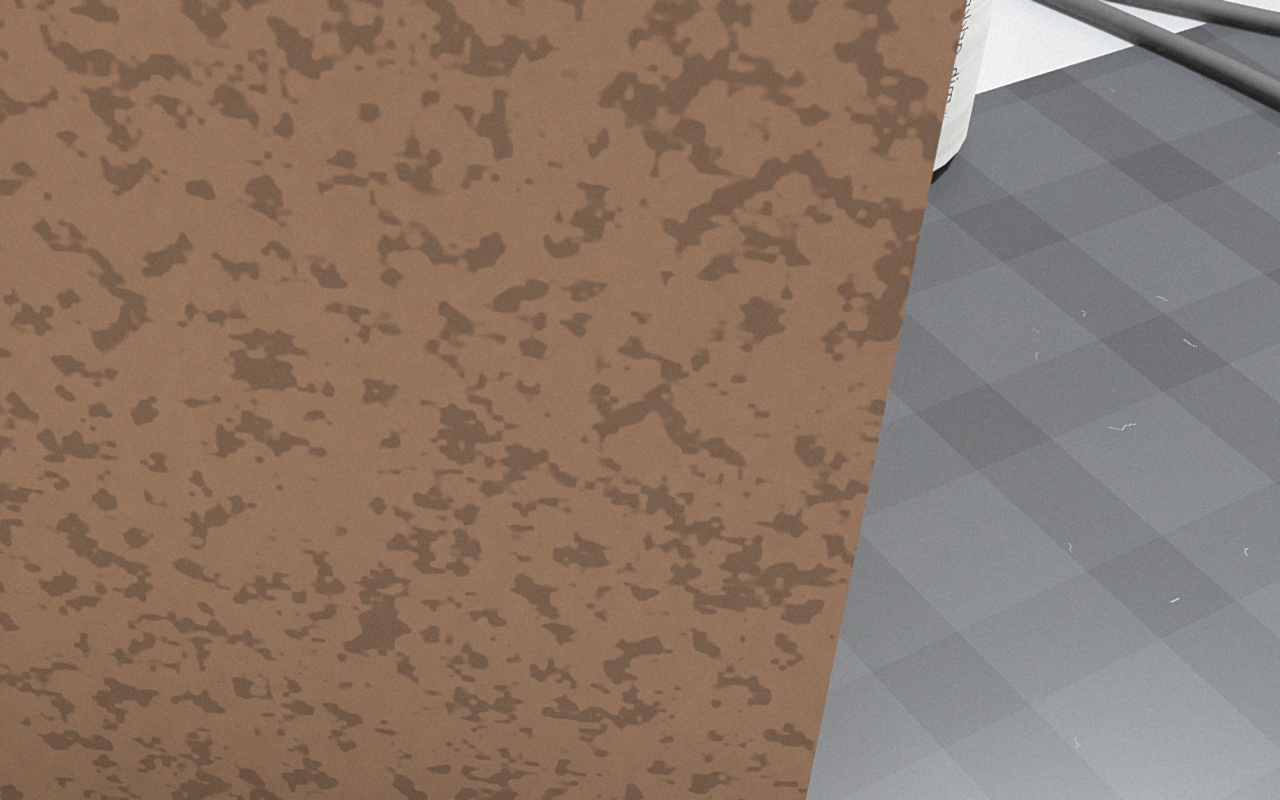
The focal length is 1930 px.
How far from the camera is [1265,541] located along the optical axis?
405 millimetres

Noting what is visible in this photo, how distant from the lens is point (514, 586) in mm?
210

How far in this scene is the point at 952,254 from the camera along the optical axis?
0.477 meters

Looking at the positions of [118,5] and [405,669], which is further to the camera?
[405,669]

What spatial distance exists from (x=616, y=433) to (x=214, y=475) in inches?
1.70

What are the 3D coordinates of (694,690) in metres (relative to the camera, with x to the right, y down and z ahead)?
(0.006, 0.033, 0.218)

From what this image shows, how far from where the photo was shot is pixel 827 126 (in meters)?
0.170

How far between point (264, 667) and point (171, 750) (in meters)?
0.021

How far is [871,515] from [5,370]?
238 millimetres

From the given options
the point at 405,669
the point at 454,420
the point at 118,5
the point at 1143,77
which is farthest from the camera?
the point at 1143,77

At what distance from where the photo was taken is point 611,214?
0.177m

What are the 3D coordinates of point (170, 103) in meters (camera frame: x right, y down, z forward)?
(-0.042, -0.027, 0.173)

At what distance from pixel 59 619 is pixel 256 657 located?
0.022 m

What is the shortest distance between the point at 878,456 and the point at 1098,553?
0.167ft

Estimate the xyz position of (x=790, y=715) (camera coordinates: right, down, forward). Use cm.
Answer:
(1.7, 3.6, 22.0)

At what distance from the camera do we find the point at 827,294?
0.595 feet

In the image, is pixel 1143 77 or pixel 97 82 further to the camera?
pixel 1143 77

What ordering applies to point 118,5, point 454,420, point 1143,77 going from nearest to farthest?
point 118,5, point 454,420, point 1143,77

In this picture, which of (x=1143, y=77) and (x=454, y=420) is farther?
(x=1143, y=77)

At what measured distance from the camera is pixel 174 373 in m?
0.193

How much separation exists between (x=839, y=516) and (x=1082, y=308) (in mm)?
279

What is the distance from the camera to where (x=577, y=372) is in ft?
0.622

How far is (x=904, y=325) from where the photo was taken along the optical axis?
45.3 cm
